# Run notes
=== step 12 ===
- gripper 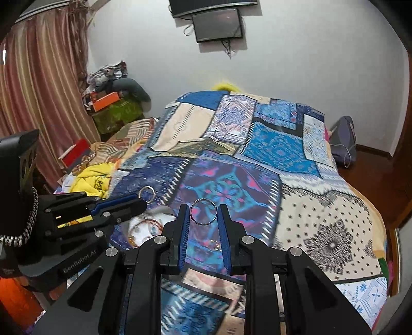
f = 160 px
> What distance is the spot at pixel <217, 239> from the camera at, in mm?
About 247 mm.
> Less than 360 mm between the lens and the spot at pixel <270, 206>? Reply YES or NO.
YES.
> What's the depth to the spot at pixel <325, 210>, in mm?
About 221 mm.
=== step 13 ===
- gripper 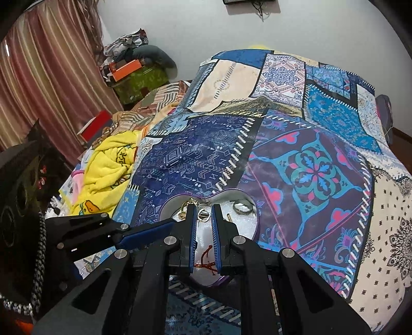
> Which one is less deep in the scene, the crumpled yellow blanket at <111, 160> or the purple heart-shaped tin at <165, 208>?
The purple heart-shaped tin.
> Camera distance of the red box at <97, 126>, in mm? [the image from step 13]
About 969 mm.
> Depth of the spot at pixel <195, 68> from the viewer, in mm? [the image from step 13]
About 1366 mm.
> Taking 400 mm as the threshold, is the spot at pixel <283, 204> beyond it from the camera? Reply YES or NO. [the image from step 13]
NO.
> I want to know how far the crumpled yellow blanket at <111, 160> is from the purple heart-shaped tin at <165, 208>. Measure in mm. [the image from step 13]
About 369 mm.
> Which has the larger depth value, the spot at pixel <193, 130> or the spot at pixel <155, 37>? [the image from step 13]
The spot at pixel <155, 37>.
